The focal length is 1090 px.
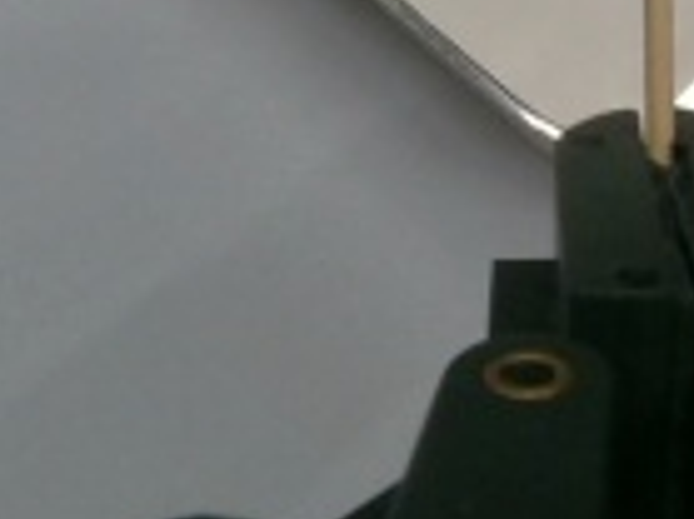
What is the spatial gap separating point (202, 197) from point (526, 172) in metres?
0.048

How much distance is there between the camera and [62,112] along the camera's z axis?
6.78 inches

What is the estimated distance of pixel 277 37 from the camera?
17.7cm

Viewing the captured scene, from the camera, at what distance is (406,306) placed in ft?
0.512

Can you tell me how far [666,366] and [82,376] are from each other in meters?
0.098

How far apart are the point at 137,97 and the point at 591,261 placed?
0.110 m

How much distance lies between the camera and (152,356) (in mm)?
155

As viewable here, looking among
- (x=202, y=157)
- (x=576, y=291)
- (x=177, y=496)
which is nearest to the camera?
(x=576, y=291)

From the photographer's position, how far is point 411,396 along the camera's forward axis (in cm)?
15.0

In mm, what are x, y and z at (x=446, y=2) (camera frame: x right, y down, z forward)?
(16, -42, 176)

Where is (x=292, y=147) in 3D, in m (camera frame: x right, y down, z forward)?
(-0.008, -0.017, 0.168)

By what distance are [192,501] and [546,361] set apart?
0.086m

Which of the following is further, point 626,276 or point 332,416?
point 332,416

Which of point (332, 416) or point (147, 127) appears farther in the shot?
point (147, 127)

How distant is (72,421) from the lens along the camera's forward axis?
5.98 inches

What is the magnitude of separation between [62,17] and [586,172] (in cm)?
11.5

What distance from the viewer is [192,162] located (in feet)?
0.550

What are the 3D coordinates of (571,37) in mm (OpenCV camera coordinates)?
(37, -36, 173)

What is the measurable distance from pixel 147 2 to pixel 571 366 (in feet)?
0.426

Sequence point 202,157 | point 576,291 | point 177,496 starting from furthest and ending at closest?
point 202,157 > point 177,496 > point 576,291

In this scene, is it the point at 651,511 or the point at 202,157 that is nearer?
the point at 651,511

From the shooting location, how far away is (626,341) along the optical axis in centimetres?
7.4

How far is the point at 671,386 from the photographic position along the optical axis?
0.244ft
